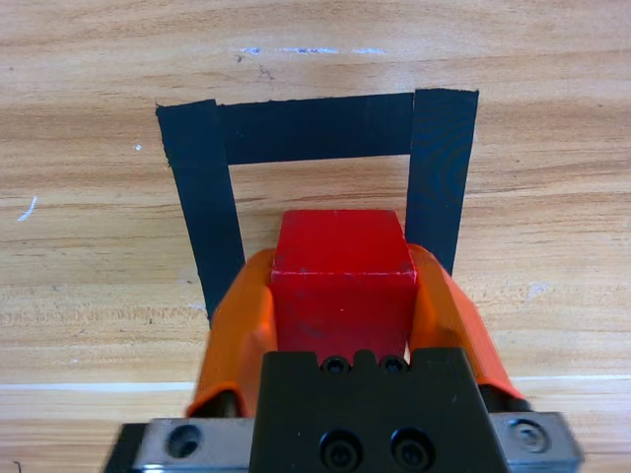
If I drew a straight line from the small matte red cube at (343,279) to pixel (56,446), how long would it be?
Around 22.0 cm

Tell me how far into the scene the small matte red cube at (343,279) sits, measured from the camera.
Around 11.0 cm

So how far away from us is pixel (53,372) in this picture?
Around 19.0 cm

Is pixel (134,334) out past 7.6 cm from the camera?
Yep

